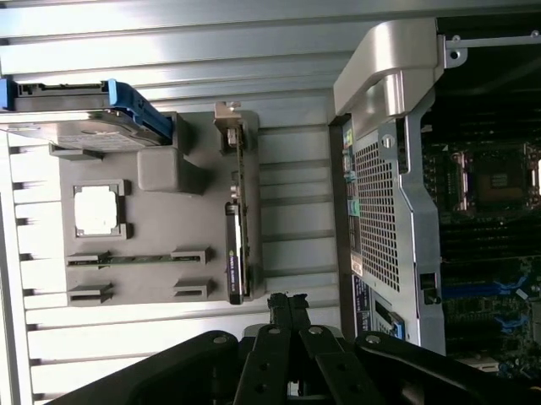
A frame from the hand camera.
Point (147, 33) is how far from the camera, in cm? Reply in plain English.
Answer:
The z-distance from the camera to point (147, 33) is 36.7 centimetres.
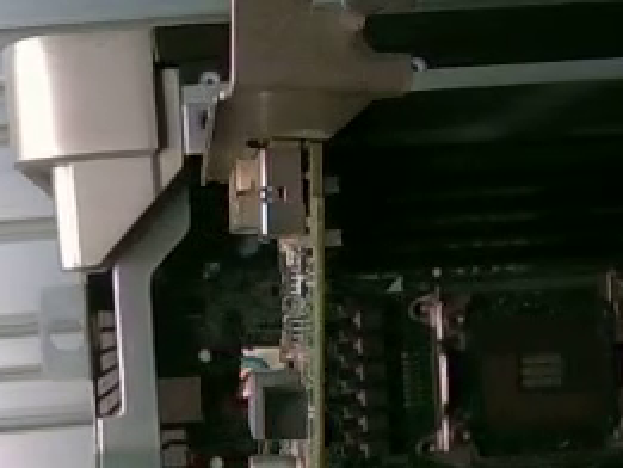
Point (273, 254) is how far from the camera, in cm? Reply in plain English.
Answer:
The z-distance from the camera to point (273, 254) is 37.8 centimetres.
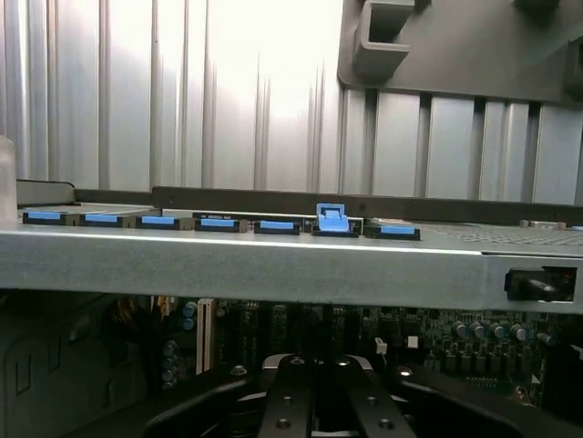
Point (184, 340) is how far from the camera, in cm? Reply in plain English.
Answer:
The z-distance from the camera to point (184, 340) is 25.7 centimetres.
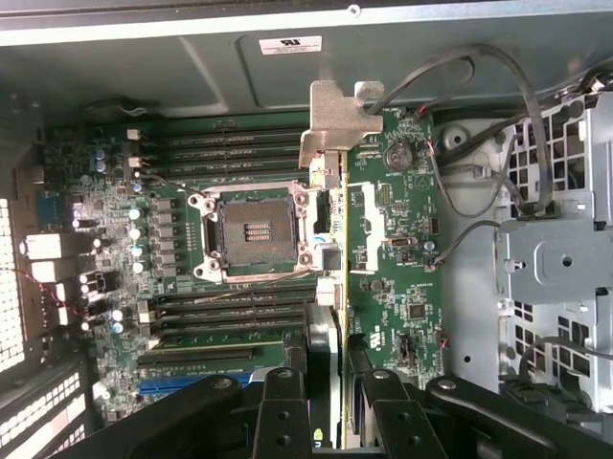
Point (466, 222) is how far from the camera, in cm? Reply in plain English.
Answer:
The z-distance from the camera to point (466, 222) is 31.0 centimetres.
